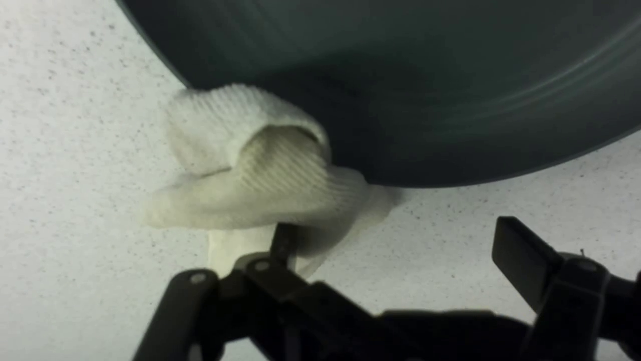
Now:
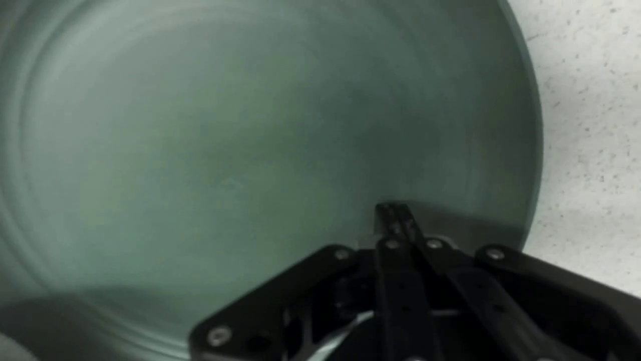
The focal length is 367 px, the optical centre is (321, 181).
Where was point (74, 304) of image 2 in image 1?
[290, 84]
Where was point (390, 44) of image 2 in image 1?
out of view
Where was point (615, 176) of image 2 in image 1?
out of view
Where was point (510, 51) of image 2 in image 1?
out of view
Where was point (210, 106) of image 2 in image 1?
out of view
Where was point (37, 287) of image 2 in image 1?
[251, 68]
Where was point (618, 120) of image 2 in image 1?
out of view
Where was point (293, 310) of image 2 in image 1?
on the gripper
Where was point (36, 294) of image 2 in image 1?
[252, 77]
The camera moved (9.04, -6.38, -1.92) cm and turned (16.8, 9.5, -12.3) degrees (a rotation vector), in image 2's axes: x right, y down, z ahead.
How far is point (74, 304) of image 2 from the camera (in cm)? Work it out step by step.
In image 1: (290, 84)
Lens distortion: small
Without the rotation = (290, 84) rotated by (-16.8, -9.5, 12.3) degrees = (239, 181)
Shift in x = 239 - 74 = 165 px
Pixels from centre = 239 - 321 = -82 px
Depth = (focal length * move right - pixels from centre * move ahead) / shift = (367 * 9.04 - (-82) * (-1.92)) / 165 = (3317.68 - 157.44) / 165 = 3160.24 / 165 = 19.2 cm
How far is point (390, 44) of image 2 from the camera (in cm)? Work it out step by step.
In image 1: out of view, so can't triangulate
Depth by eye: about 15.0 cm
